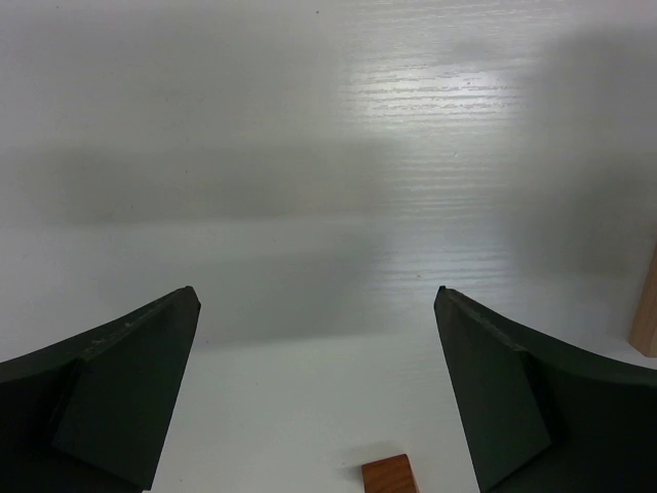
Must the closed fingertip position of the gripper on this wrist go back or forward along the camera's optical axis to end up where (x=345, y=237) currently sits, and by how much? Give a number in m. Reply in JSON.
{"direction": "forward", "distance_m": 0.044}

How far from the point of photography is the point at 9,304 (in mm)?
198

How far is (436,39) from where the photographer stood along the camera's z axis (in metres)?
0.163

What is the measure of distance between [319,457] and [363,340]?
88mm

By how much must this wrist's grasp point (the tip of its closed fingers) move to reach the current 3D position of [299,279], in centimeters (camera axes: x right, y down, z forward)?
(-1.0, -0.2, 5.1)

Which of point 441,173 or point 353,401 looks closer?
point 441,173

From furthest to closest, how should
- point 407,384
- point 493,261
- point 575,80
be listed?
point 407,384 > point 493,261 > point 575,80

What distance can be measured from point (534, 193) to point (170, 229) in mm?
172

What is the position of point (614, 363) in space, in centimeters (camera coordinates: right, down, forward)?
(5.5, 2.3, 7.8)

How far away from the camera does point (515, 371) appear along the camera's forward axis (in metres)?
0.083

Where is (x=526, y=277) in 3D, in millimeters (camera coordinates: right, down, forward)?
(99, 16, 205)

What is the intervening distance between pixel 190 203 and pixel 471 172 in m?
0.129

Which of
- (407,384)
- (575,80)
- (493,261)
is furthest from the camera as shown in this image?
(407,384)

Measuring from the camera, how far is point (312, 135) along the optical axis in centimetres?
17.5

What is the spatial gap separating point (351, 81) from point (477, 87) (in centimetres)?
5.4

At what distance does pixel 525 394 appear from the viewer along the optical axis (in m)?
0.080

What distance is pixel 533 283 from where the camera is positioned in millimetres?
207

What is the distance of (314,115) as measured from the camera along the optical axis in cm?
17.2

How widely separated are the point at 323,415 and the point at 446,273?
0.357ft

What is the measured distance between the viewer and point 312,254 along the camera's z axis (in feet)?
0.639

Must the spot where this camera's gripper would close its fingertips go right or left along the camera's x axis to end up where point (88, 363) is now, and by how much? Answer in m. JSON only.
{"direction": "left", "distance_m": 0.044}

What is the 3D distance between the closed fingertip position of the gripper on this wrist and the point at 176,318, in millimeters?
48

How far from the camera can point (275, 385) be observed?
0.223 metres

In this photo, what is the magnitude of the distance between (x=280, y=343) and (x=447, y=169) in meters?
0.121

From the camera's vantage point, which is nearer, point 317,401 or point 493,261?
point 493,261

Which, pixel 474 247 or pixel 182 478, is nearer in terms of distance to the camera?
pixel 474 247

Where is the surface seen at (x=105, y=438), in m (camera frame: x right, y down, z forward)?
(-0.051, 0.043, 0.090)
